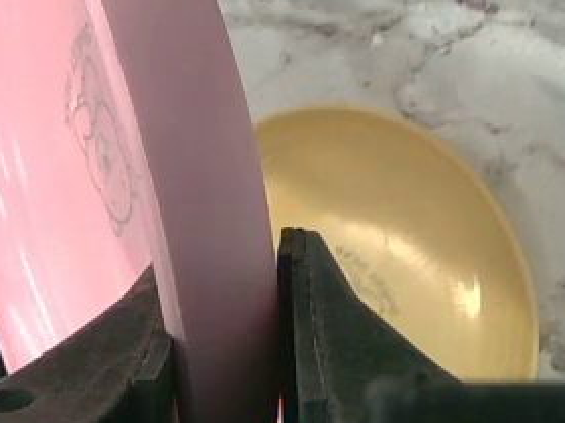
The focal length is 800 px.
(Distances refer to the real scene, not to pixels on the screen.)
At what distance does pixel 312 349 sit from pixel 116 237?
4.77 inches

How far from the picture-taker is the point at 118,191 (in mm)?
195

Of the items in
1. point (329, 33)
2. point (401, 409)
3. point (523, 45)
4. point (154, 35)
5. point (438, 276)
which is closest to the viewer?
point (401, 409)

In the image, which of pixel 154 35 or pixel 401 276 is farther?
pixel 401 276

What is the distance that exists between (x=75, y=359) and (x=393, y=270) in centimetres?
30.3

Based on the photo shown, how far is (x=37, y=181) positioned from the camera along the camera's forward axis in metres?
0.24

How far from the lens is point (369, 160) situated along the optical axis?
0.38 meters

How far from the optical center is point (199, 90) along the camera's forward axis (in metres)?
0.10

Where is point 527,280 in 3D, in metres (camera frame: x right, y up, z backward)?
(0.100, -0.028, -0.325)

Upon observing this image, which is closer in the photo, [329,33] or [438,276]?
[438,276]

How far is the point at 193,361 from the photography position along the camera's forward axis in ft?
0.31

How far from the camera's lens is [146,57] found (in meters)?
0.09

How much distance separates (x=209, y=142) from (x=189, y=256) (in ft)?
0.05

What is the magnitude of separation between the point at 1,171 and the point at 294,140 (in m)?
0.17

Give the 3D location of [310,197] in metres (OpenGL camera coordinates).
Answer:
(0.014, 0.008, -0.405)

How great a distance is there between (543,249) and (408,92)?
0.10 meters

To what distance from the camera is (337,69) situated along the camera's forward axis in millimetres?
396

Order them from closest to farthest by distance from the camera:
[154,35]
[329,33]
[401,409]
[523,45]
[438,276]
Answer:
1. [401,409]
2. [154,35]
3. [523,45]
4. [438,276]
5. [329,33]

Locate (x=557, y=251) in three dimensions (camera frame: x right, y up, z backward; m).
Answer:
(0.119, -0.017, -0.345)

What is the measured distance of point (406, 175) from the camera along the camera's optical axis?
37.3 cm

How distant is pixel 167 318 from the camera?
0.10m

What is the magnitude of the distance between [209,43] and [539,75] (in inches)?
10.81
